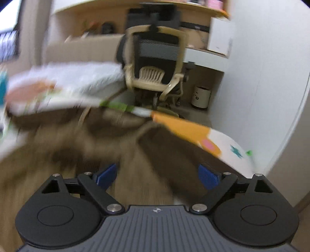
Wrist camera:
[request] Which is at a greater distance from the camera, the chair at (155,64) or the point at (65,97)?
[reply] Looks like the chair at (155,64).
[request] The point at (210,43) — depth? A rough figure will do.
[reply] Around 1298 mm.
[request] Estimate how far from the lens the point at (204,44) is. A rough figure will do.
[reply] That's 1576 mm.
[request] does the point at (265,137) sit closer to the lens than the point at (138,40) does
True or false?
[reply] True.
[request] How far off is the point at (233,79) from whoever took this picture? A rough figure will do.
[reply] About 1055 mm.
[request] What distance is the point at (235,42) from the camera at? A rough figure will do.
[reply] The camera is 981 mm from the point at (235,42).
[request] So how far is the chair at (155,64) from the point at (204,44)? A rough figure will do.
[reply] About 1035 mm apart.
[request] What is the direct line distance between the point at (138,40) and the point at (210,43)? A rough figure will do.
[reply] My estimate is 855 mm.
